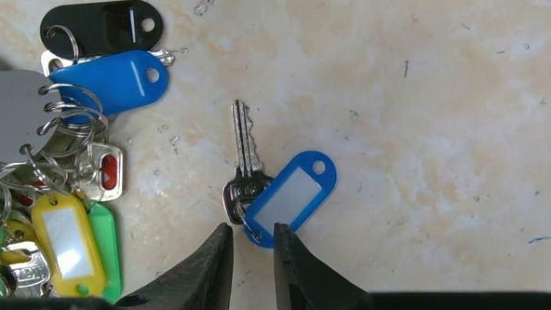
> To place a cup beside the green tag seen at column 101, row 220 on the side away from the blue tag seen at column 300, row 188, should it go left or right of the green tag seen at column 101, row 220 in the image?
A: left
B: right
A
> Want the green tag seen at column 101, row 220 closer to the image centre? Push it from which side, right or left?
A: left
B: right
A
